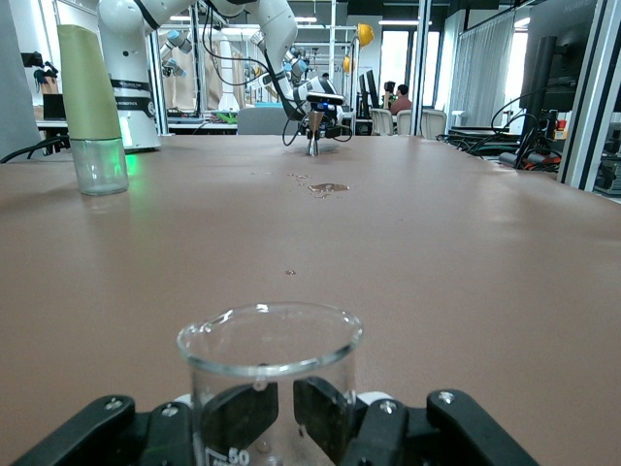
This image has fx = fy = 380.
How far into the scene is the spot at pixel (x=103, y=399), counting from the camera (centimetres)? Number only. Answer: 10.0
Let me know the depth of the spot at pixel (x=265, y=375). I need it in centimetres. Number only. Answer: 9.8
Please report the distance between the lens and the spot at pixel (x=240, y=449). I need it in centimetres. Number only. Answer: 9.0
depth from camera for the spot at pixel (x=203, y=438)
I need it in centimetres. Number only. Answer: 9.2
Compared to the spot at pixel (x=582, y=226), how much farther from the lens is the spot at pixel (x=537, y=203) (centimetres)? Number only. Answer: 10.1
